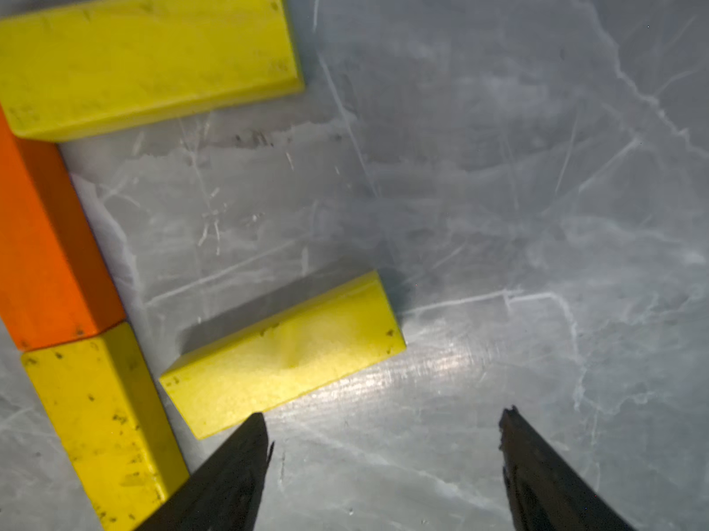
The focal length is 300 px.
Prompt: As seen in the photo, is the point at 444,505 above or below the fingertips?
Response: below

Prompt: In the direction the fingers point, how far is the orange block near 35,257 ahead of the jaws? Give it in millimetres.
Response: 26

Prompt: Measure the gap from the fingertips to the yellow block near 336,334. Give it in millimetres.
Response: 36

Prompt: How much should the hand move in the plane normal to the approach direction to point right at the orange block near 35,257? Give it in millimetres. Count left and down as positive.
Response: +118, -44

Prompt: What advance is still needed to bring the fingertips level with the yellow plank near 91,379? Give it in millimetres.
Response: 16

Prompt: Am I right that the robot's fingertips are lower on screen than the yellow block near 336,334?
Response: yes

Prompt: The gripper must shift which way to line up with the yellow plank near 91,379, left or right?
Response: left

